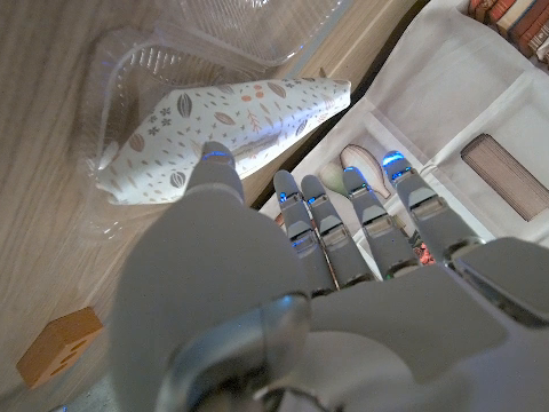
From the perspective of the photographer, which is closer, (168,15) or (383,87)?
(168,15)

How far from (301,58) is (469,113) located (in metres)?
0.315

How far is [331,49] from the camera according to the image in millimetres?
345

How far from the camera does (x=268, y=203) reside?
0.571m

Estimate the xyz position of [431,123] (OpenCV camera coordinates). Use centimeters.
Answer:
(28.8, -13.8, 44.3)

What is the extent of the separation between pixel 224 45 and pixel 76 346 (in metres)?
0.412

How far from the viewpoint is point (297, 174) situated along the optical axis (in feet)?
1.747

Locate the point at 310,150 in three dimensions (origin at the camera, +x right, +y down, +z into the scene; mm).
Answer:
(79, -106, 534)

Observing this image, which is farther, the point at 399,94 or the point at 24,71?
the point at 399,94

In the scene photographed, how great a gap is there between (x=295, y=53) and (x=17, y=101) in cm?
24.1

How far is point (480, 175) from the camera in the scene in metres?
0.425

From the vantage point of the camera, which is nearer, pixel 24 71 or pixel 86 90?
pixel 24 71

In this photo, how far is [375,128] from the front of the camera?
1.610 ft

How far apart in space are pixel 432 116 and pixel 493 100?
0.087m

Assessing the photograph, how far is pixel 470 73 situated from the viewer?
39.6 cm

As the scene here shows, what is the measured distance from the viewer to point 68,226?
0.829 feet

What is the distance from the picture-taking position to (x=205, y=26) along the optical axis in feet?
0.646
